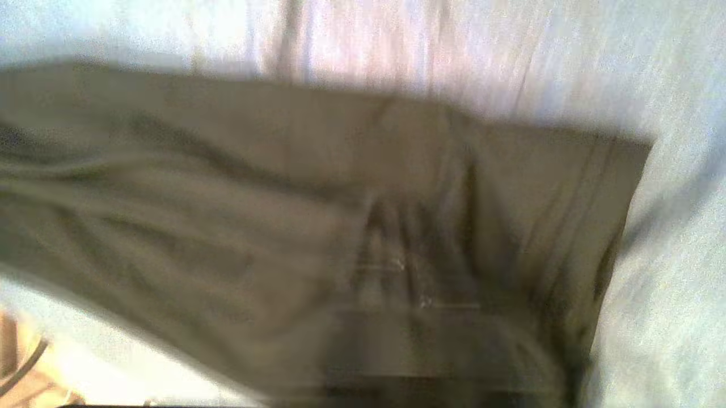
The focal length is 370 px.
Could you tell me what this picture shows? A dark, wrinkled piece of fabric lies spread out on a pale, creased, cloth-like surface.
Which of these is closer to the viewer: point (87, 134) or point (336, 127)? point (336, 127)
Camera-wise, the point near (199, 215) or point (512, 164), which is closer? point (512, 164)
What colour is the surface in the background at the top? Pale bluish white
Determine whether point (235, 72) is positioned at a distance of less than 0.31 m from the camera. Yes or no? Yes.
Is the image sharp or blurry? It is quite blurry, with soft, smeared edges.
